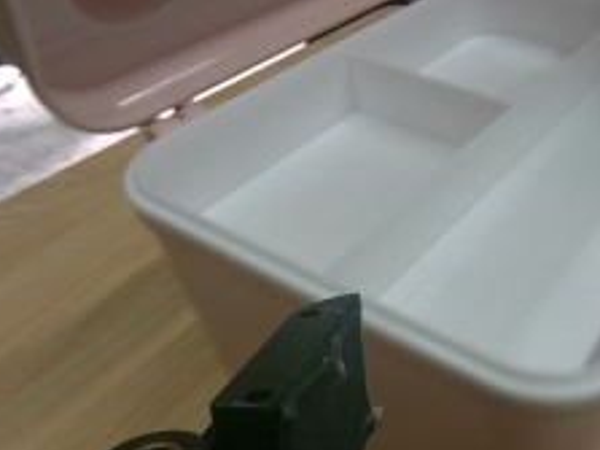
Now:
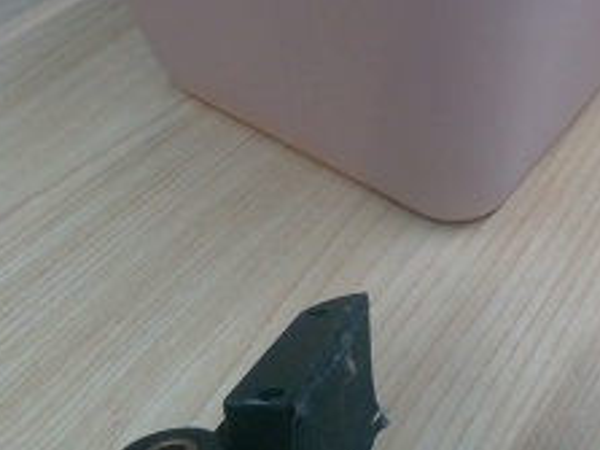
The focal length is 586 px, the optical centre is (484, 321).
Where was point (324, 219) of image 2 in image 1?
out of view
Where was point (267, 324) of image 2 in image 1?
out of view
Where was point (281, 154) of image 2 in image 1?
out of view
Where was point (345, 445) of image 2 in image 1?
on the gripper
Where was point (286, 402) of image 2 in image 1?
on the gripper
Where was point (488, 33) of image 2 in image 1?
out of view
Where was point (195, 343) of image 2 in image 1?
out of view
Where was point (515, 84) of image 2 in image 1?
out of view
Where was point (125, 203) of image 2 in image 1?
out of view
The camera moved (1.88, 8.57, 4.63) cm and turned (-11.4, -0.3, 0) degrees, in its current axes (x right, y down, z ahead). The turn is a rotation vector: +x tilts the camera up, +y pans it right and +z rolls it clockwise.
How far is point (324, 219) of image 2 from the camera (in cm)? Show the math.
Same point in image 1: out of view, so can't triangulate
Estimated depth ≈ 19.3 cm
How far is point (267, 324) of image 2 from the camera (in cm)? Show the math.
Same point in image 1: out of view, so can't triangulate
Estimated depth ≈ 17.3 cm
